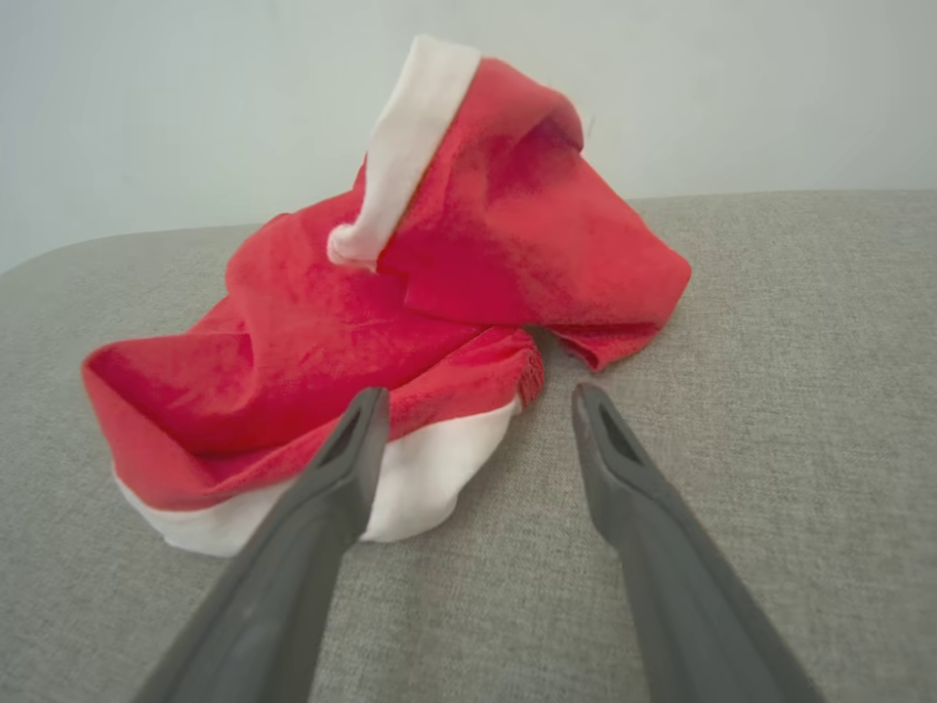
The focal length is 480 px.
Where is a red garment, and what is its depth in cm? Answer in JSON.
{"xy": [341, 333], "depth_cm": 14.8}
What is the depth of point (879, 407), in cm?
14.0
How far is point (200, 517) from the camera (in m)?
0.121
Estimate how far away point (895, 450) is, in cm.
12.8
